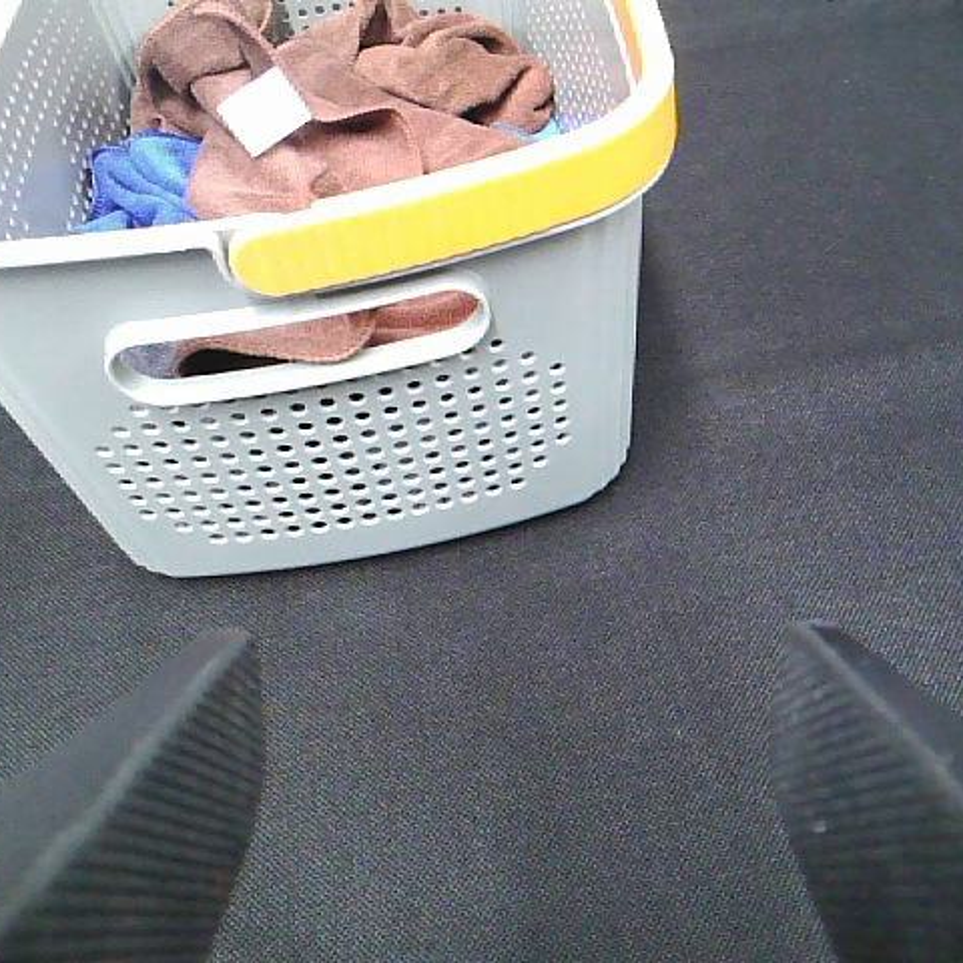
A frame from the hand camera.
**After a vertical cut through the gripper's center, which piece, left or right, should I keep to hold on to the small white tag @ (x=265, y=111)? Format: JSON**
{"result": "left"}

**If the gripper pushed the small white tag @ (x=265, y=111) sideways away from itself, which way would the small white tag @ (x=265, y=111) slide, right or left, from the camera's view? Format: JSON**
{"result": "left"}

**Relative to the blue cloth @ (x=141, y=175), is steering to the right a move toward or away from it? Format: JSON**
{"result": "away from"}

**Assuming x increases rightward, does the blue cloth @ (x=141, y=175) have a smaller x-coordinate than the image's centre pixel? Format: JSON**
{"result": "yes"}

